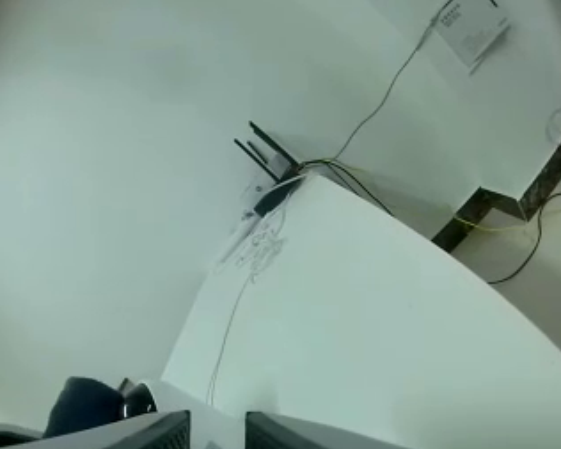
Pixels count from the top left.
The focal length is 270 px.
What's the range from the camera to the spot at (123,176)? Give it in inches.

Approximately 38.9in.

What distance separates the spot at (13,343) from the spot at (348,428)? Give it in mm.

I'd say 2131mm.

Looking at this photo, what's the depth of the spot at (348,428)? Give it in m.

0.137m from the camera.

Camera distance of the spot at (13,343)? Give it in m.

Depth: 1.109m.

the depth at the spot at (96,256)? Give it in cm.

The depth is 104.8cm.

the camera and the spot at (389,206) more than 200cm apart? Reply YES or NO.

NO

